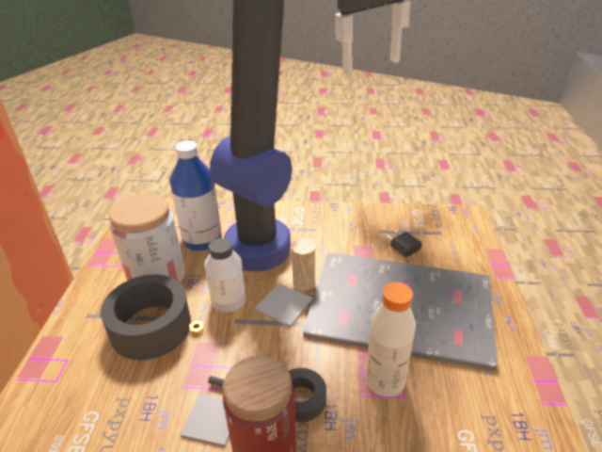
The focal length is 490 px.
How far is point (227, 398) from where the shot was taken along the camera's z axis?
0.429 metres

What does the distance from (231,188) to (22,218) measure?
46.4 centimetres

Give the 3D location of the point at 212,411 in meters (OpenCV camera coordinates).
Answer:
(-0.101, 0.212, 0.555)

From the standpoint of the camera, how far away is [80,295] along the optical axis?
714 mm

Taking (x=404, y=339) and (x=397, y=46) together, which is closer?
(x=404, y=339)

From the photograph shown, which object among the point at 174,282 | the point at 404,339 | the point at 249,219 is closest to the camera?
the point at 404,339

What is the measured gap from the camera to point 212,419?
1.796 ft

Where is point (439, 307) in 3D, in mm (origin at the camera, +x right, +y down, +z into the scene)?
(191, 112, 669)

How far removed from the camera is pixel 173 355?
24.57 inches

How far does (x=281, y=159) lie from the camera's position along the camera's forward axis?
0.671 metres

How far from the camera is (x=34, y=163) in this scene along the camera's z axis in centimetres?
246.2

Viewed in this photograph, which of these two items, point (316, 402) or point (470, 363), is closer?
point (316, 402)

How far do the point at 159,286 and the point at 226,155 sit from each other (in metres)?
0.201

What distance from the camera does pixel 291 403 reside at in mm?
444

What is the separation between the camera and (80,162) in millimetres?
2462

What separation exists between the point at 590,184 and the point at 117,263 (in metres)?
2.184

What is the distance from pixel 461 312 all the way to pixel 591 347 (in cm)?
109.5

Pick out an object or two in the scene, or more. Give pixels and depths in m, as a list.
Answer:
- tile [207, 421]: 0.546 m
- book [435, 308]: 0.668 m
- jar [146, 236]: 0.644 m
- cylinder [304, 264]: 0.682 m
